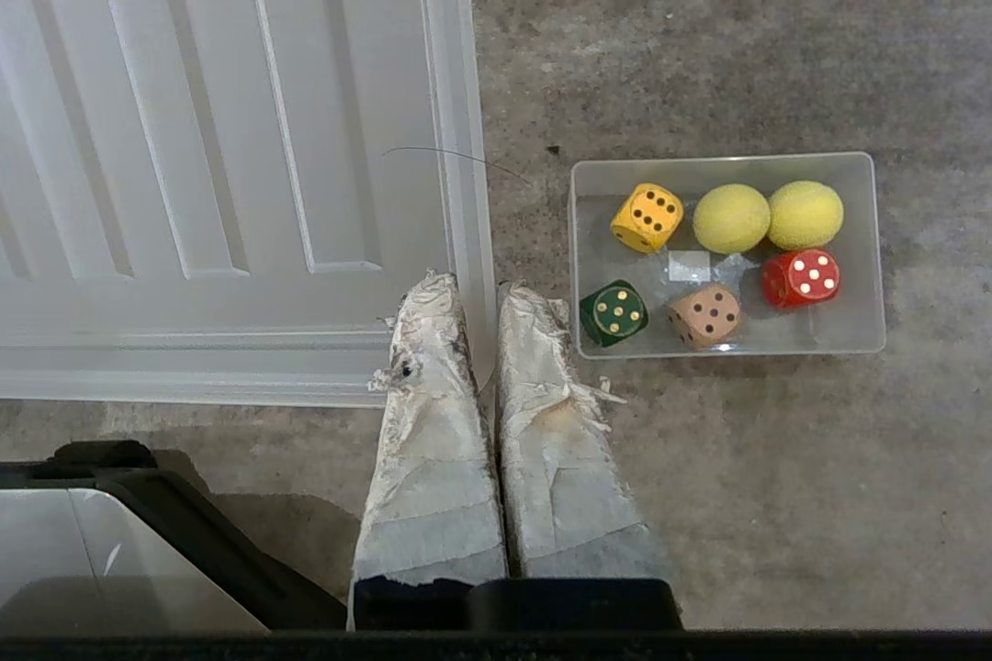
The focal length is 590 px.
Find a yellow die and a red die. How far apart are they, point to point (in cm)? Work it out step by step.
Yellow die: at (647, 218), depth ~ 56.1 cm
Red die: at (802, 274), depth ~ 55.0 cm
Gap in the image plane ~ 15.2 cm
Depth gap = 56.1 - 55.0 = 1.1 cm
Total distance = sqrt(gap in the image plane**2 + depth gap**2) = sqrt(15.2**2 + 1.1**2) = 15.2 cm
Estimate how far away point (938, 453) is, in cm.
58.8
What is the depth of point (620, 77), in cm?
62.5
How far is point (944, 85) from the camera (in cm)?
60.7
